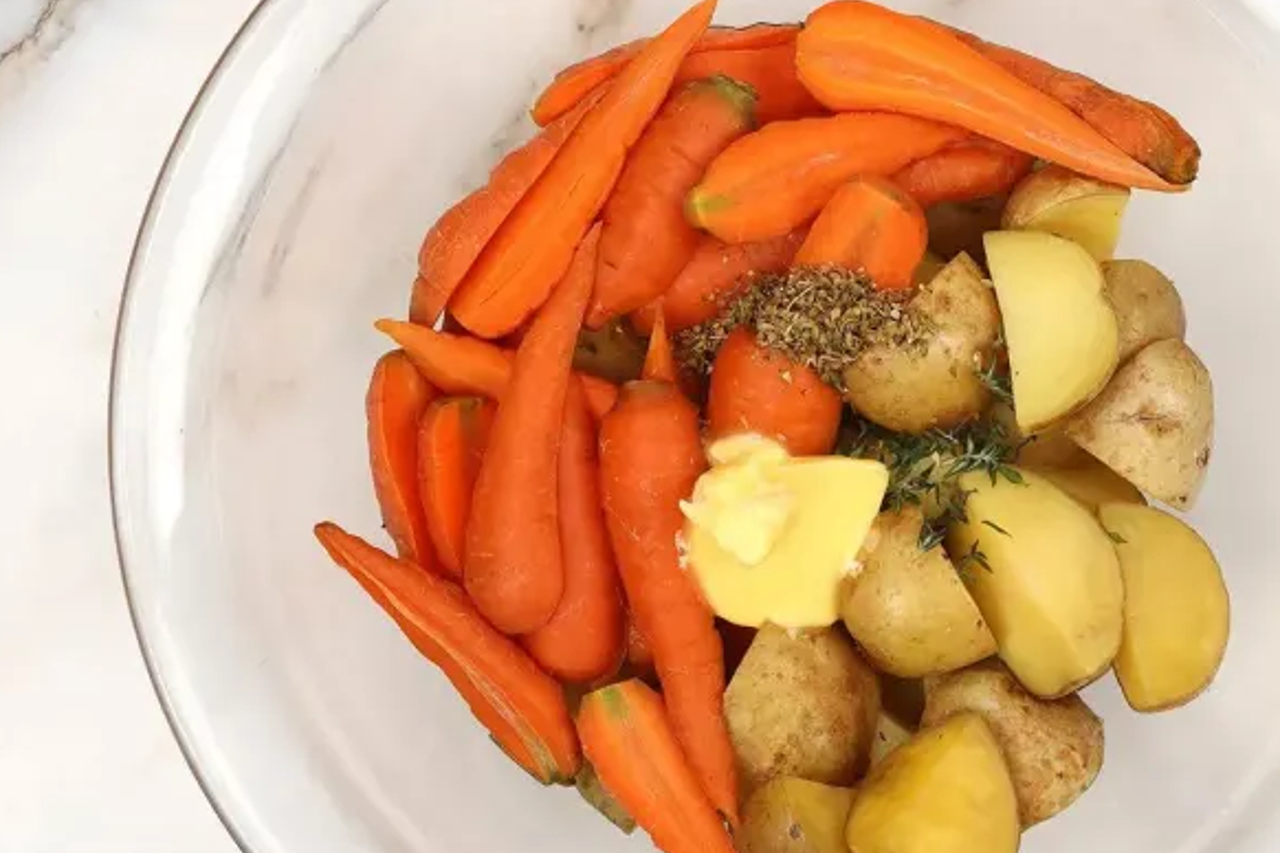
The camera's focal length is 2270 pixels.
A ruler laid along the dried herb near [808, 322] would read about 4.9 cm.
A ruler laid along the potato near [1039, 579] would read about 4.6 cm.
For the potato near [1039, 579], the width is 2.9 cm.
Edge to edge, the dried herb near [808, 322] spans 2.3 cm.
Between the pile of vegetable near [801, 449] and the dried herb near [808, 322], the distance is 2.8 cm.
